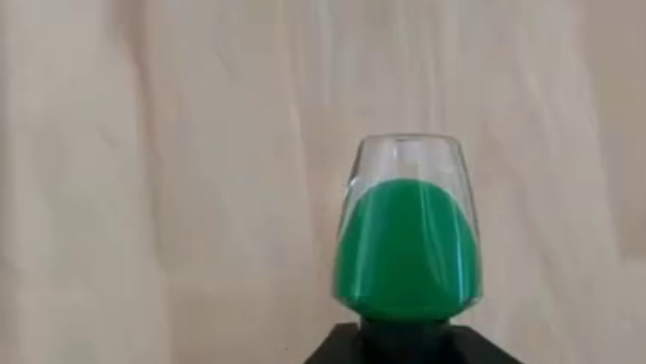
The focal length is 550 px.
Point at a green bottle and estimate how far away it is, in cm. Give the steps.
Pixel: (407, 257)
Edge pixels: (407, 135), (407, 320)
Span in pixels = 320 - 135 = 185 px
Real span: about 3.2 cm
Depth = focal length * real span / span in pixels = 550 * 3.2 / 185 = 9.5 cm
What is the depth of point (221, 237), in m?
0.17
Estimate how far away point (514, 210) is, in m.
0.17
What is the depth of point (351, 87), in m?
0.17
